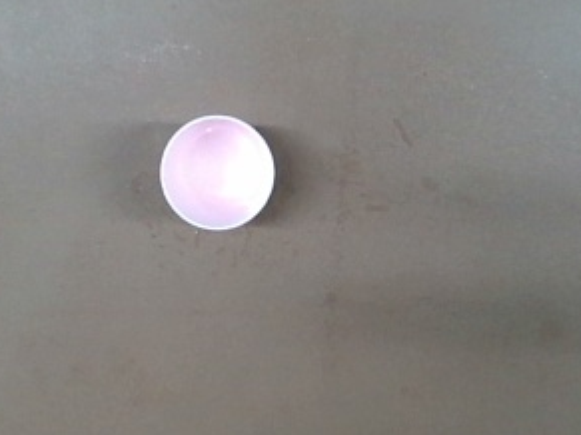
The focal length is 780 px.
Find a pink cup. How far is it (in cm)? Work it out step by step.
Location: (216, 162)
Edges: (160, 173), (274, 173)
Size in pixels = 274 − 160 = 114 px
True size ≈ 8.3 cm
Depth = focal length × true size / size in pixels = 780 × 8.3 / 114 = 56.8 cm
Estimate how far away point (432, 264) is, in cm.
60.8
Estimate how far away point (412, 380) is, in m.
0.623
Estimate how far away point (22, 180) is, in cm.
60.6
